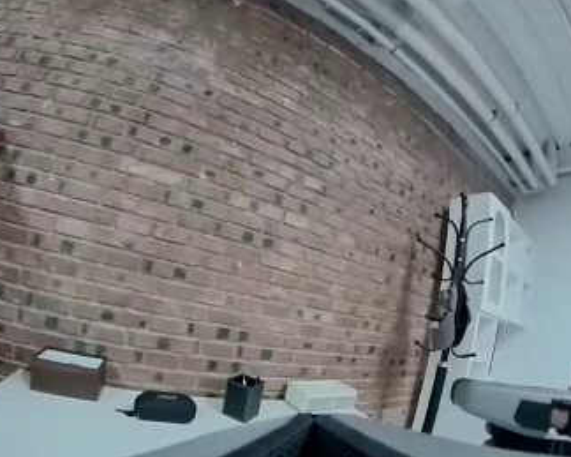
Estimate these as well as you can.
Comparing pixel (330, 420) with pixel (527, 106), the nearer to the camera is pixel (330, 420).
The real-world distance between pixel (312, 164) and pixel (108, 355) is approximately 1035 millimetres.
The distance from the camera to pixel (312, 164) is 1139 millimetres.
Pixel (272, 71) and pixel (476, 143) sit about 1706 millimetres from each other.
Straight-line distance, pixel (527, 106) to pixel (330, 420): 2688 millimetres.
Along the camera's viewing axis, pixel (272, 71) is 1116 millimetres out.
